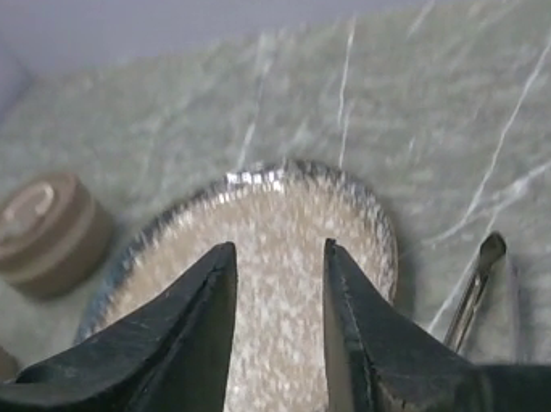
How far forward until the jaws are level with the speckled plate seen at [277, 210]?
24.6 centimeters
